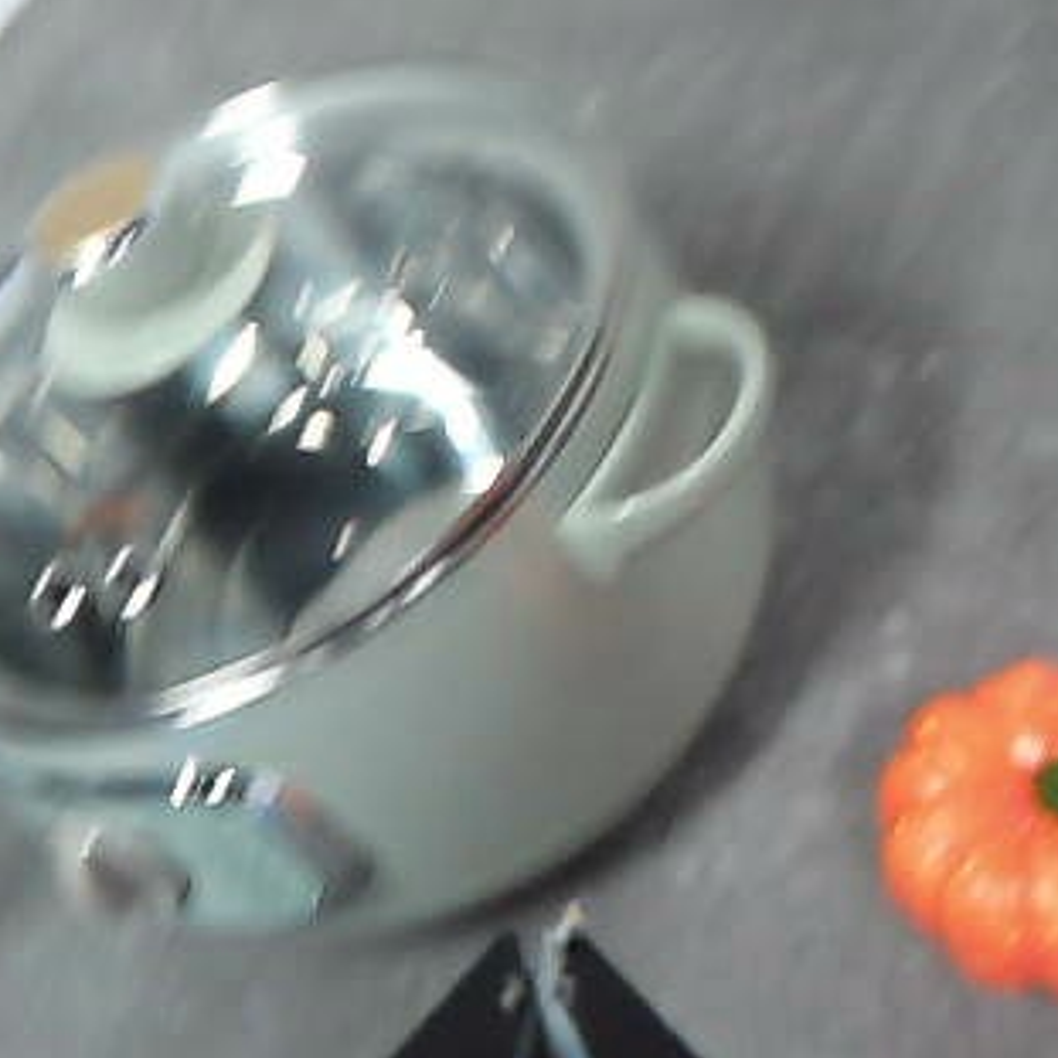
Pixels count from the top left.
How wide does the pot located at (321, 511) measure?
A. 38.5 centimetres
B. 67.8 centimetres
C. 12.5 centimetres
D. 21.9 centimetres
D.
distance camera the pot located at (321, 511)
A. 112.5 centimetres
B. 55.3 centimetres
B.
